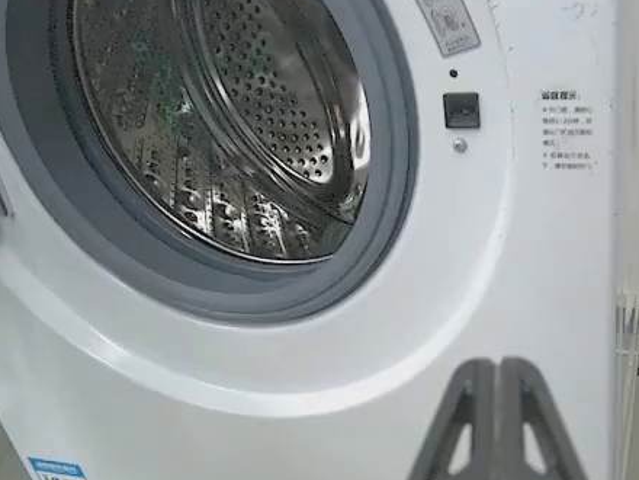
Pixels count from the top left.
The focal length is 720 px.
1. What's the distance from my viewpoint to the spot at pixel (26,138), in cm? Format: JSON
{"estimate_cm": 62.6}
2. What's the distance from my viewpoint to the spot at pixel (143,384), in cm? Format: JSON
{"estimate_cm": 66.9}
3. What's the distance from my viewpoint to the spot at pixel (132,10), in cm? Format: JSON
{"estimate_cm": 71.0}
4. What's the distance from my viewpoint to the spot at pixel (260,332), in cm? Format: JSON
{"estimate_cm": 60.6}
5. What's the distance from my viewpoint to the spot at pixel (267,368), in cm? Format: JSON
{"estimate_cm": 61.8}
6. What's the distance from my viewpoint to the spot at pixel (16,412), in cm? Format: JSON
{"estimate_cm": 76.6}
